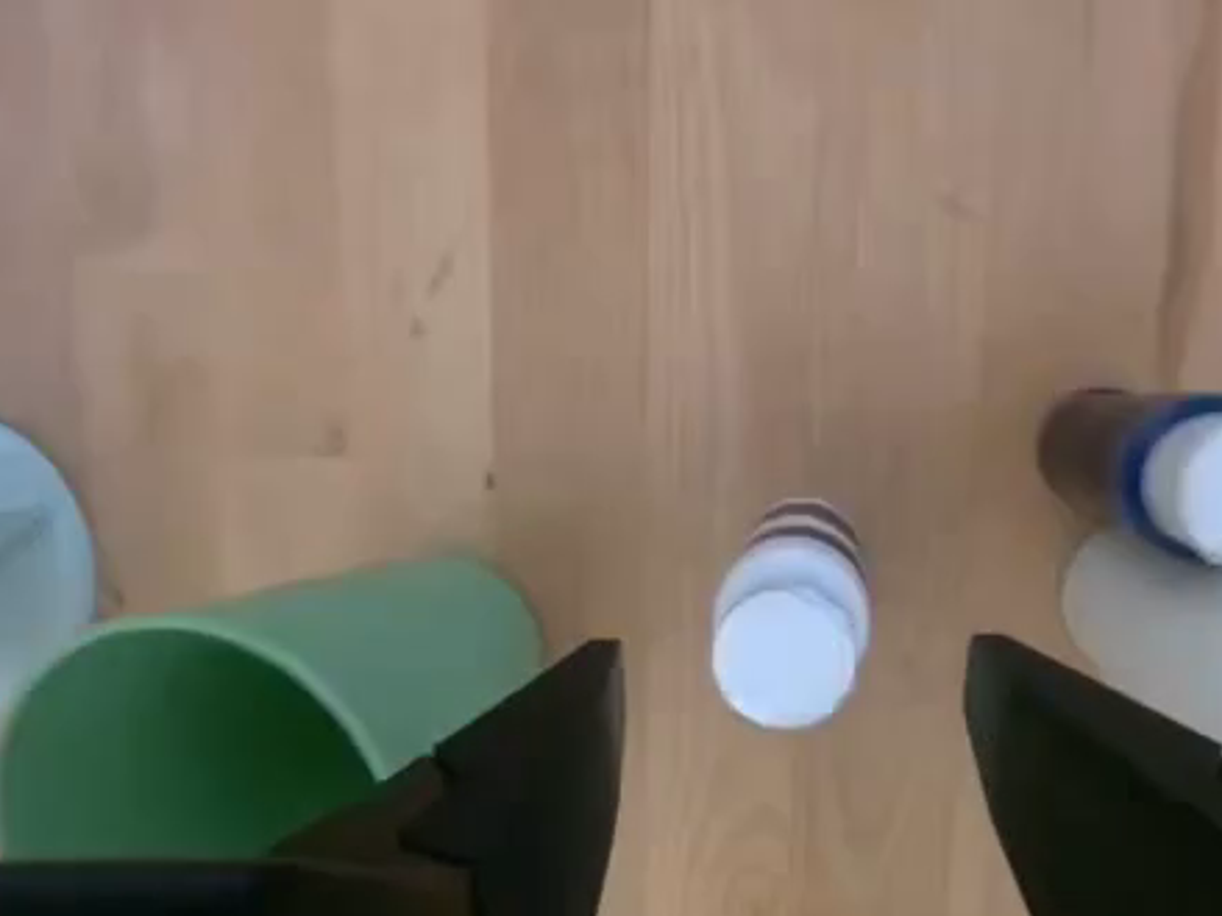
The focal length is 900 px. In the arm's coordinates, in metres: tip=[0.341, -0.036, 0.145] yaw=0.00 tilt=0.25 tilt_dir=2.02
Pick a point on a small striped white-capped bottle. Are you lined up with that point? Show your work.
Small striped white-capped bottle: pixel (794, 602)
Spot straight below the gripper: (796, 569)
Gap right in the picture ≈ 0.000 m
Gap up in the picture ≈ -0.005 m
Picture right, in the arm's axes = (cos(yaw), sin(yaw)) = (cos(0.00), sin(0.00)) = (1.000, 0.000)
Picture up, in the arm's axes = (-sin(yaw), cos(yaw)) = (0.000, 1.000)
Move = gap right × picture right + gap up × picture up = 0.000 × (1.000, 0.000) + (-0.005) × (0.000, 1.000) = (0.000, -0.005) m
New position = tip + move = (0.341, -0.036) + (0.000, -0.005) = (0.341, -0.041) m
Distance to move = √(0.000² + (-0.005)²) = 0.005 m
Lined up (within 0.02 m)? 0.005 < 0.02, so yes
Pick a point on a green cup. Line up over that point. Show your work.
Green cup: pixel (218, 719)
Spot straight below the gripper: (796, 569)
Gap right in the picture ≈ -0.132 m
Gap up in the picture ≈ -0.041 m
Picture right, in the arm's axes = (cos(yaw), sin(yaw)) = (cos(0.00), sin(0.00)) = (1.000, 0.000)
Picture up, in the arm's axes = (-sin(yaw), cos(yaw)) = (0.000, 1.000)
Move = gap right × picture right + gap up × picture up = -0.132 × (1.000, 0.000) + (-0.041) × (0.000, 1.000) = (-0.132, -0.041) m
New position = tip + move = (0.341, -0.036) + (-0.132, -0.041) = (0.209, -0.077) m
Distance to move = √((-0.132)² + (-0.041)²) = 0.138 m
Already lined up (within 0.02 m)? 0.138 ≥ 0.02, so no
